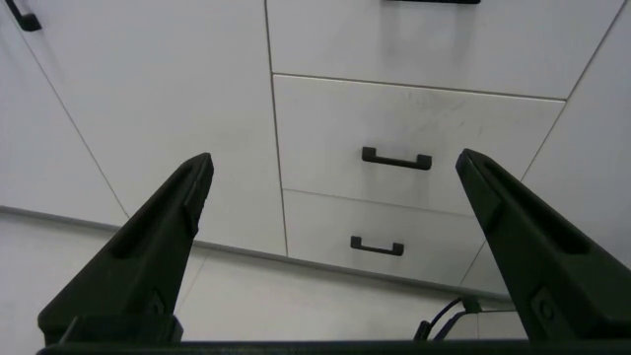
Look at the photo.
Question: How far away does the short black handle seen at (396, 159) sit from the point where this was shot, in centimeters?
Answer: 45.3 cm.

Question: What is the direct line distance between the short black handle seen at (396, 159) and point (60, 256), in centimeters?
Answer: Estimated: 86.2 cm.

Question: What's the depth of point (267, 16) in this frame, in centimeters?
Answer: It's roughly 37.7 cm from the lens.

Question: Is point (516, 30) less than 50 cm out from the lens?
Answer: yes

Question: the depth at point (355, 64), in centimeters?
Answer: Maybe 39.4 cm.

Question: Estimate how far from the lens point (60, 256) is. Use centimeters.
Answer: Close to 80.3 cm.

